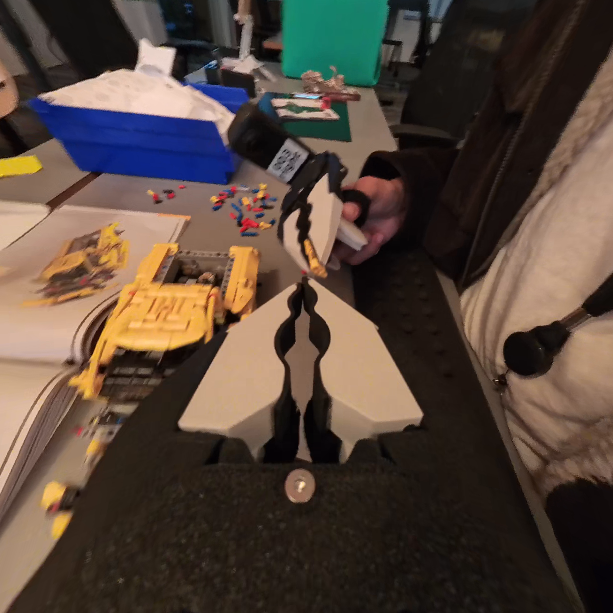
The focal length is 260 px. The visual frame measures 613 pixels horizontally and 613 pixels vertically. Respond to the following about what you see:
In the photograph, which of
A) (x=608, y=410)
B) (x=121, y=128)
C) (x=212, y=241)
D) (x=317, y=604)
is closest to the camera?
(x=317, y=604)

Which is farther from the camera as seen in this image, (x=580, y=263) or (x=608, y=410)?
(x=580, y=263)

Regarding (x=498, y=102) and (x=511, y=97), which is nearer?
(x=511, y=97)

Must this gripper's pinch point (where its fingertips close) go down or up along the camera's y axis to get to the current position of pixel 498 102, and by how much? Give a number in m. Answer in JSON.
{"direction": "up", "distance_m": 0.174}

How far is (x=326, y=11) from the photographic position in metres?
0.940

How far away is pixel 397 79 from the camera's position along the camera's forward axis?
397.3cm

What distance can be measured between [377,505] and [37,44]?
217.41 inches

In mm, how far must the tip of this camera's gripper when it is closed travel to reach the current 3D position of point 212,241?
258

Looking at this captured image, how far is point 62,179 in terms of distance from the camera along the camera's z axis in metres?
0.439

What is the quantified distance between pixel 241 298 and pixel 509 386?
237 millimetres

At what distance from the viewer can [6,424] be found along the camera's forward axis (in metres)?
0.178

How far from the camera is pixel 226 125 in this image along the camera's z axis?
48.8 centimetres

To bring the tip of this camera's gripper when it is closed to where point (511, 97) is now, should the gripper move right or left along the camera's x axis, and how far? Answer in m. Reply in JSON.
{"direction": "right", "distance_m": 0.167}

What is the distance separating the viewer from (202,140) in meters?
0.402

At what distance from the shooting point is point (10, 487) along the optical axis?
168 millimetres

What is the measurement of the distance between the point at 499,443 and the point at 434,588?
0.205 metres

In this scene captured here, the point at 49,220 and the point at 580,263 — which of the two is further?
the point at 49,220

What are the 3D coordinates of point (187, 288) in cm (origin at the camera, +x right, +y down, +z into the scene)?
(-9.9, -1.5, 21.3)

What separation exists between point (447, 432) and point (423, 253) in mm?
311

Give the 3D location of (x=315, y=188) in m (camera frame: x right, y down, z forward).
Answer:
(0.008, -0.107, 0.233)

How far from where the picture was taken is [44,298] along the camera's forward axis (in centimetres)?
24.3

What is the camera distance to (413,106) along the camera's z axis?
110.7 cm

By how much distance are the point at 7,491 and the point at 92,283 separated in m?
0.184

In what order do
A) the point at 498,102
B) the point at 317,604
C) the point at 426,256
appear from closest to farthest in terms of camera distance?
the point at 317,604
the point at 498,102
the point at 426,256

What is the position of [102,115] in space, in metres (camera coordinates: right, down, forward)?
(-0.303, -0.284, 0.382)

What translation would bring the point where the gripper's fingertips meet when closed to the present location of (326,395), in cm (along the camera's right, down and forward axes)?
(0.6, 3.9, -8.1)

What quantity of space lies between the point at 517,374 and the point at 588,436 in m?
0.053
